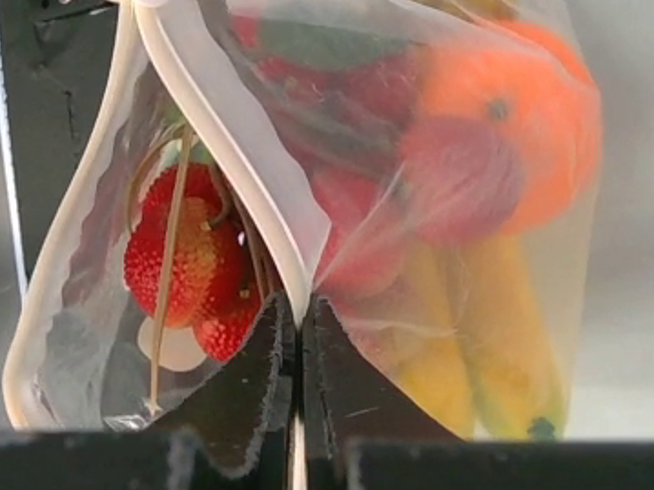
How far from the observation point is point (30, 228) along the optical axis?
0.487 metres

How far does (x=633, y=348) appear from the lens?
0.333m

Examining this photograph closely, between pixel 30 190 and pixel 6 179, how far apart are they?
25 millimetres

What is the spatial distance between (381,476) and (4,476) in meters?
0.018

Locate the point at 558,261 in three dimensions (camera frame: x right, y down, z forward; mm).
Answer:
(105, 7, 327)

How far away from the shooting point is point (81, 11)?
0.440 m

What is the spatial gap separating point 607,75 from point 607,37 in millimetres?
17

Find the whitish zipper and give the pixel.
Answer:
(210, 93)

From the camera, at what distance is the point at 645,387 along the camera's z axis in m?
0.332

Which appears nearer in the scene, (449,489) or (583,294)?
(449,489)

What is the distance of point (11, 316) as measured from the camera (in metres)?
0.503

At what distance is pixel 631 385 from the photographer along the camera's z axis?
335 millimetres

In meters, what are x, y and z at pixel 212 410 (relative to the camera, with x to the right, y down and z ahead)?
(-0.014, 0.020, 0.086)

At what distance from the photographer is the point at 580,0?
1.066 ft

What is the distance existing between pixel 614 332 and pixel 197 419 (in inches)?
11.56

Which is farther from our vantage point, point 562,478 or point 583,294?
point 583,294

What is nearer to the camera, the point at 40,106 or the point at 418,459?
the point at 418,459

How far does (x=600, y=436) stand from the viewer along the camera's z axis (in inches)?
13.52
